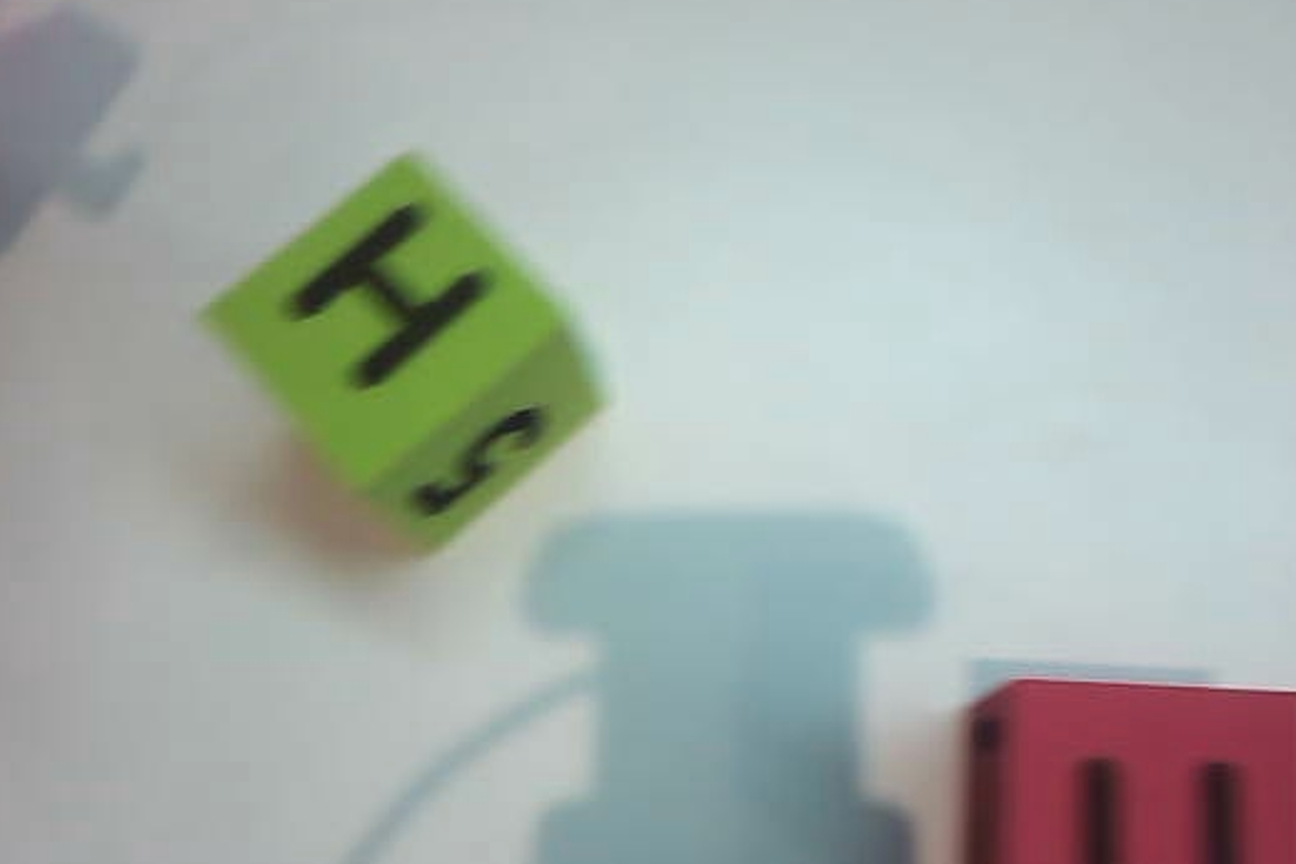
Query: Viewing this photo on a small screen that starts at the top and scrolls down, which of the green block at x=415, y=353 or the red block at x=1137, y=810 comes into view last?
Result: The red block
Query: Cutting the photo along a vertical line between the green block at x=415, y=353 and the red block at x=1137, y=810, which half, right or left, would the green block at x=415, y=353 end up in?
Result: Left
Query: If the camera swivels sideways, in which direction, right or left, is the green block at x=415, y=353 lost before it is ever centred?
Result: Right
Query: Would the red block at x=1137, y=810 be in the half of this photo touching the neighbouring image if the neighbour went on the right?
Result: Yes
